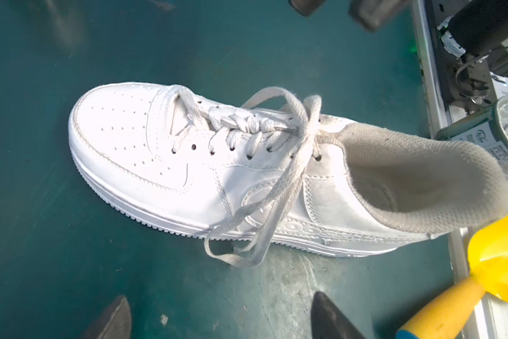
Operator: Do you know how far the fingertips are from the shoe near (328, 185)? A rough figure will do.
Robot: 9 cm from the fingertips.
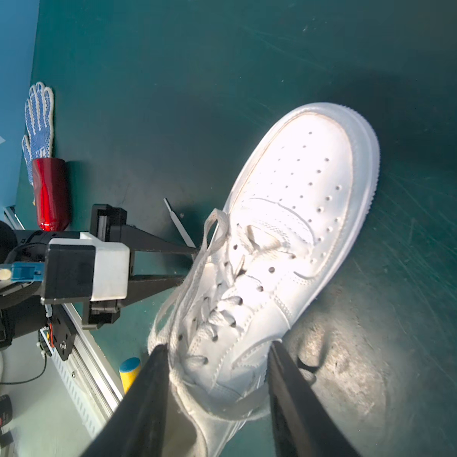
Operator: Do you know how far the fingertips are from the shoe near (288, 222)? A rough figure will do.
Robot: 8 cm from the fingertips.
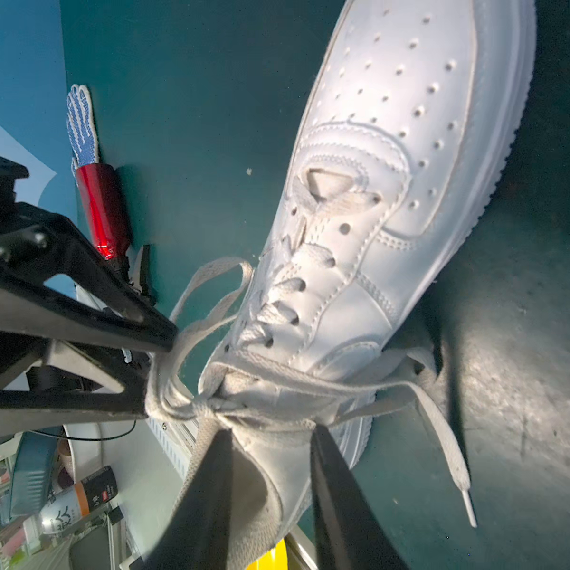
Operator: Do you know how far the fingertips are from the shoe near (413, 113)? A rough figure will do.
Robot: 11 cm from the fingertips.
